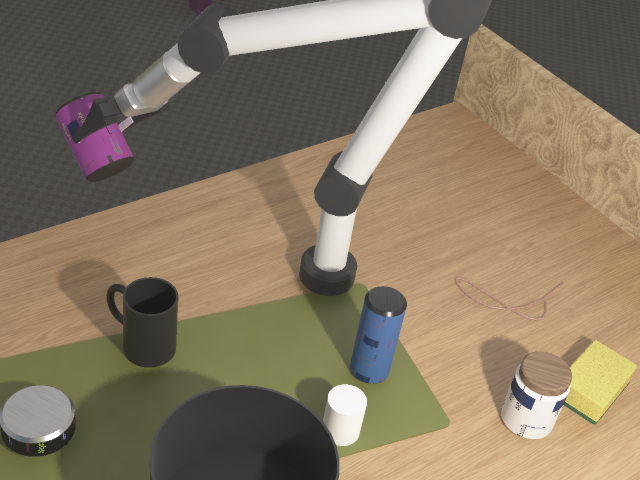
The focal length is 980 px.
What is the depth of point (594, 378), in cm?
128.9
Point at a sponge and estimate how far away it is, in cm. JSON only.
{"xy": [597, 381], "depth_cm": 128.5}
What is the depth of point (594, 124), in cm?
158.5
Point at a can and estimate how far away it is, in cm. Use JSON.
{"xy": [96, 147], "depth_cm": 136.1}
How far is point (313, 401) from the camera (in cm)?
124.5
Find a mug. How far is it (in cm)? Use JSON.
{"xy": [147, 331], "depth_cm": 120.8}
